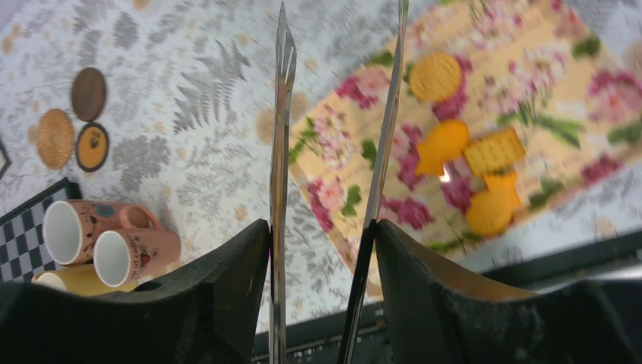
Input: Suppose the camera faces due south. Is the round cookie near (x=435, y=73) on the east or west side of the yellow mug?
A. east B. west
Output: B. west
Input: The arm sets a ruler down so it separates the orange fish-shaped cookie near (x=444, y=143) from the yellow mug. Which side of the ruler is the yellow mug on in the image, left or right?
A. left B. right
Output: A. left
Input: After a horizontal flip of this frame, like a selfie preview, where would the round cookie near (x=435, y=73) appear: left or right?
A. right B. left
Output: B. left
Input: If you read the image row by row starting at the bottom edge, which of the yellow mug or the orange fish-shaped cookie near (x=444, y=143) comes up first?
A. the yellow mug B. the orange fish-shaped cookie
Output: A. the yellow mug
